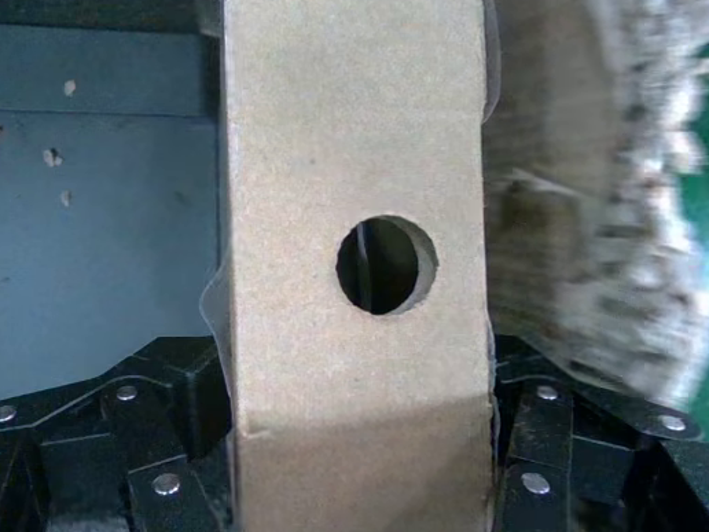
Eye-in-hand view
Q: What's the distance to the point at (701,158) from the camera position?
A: 400 mm
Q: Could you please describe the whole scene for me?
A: A piece of brown cardboard with a dark hole in it runs up the middle of the view, between two black gripper fingers with silver-coloured fasteners. To the left is a blue-grey surface with a few pale specks. To the right is something blurry in brown and whitish tones, with some green at the far edge.
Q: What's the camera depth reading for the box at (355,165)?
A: 118 mm
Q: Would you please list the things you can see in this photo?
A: I can see a brown cardboard piece with a hole, black gripper fingers, a blue-grey surface with small pale specks, and a blurry brown and whitish object beside a bit of green.
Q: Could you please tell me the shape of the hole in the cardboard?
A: Round, like a circle.
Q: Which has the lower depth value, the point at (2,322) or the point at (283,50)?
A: The point at (283,50)
